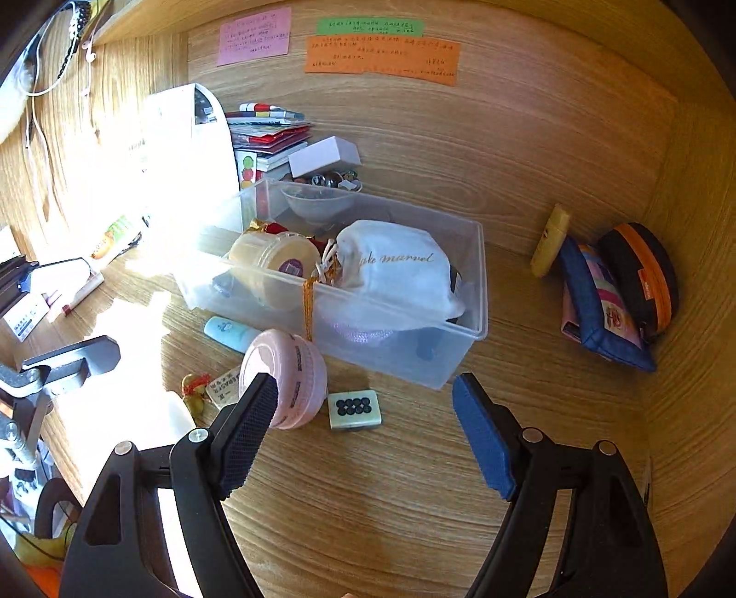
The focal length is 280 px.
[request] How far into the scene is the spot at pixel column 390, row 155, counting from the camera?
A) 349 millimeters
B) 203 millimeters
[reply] A)
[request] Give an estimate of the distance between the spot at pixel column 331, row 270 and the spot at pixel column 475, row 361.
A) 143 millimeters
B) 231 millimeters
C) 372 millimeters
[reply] A)
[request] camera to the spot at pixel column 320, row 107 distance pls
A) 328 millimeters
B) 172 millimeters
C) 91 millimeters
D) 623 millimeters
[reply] A)
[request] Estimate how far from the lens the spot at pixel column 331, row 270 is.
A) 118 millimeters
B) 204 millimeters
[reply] B)
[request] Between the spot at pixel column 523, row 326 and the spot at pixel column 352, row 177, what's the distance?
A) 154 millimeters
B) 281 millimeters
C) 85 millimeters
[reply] B)
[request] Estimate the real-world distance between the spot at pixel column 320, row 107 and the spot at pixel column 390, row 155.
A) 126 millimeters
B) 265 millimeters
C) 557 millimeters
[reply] A)
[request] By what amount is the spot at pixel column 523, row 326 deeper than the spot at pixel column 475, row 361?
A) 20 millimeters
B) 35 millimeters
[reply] B)
